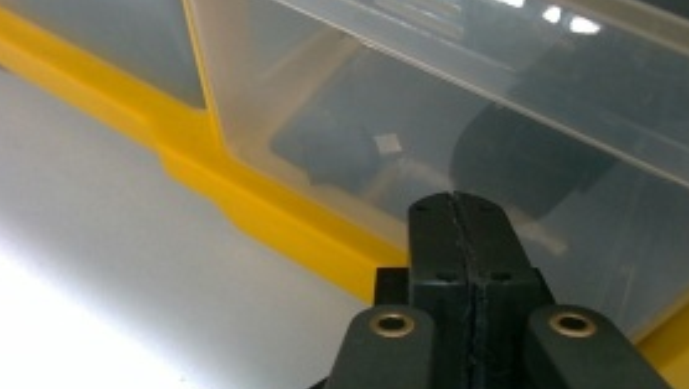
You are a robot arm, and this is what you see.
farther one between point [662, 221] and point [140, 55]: point [140, 55]
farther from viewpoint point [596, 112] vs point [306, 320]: point [306, 320]
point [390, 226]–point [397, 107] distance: 2 inches
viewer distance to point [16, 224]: 7 inches
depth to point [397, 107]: 4 inches
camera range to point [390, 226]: 5 inches
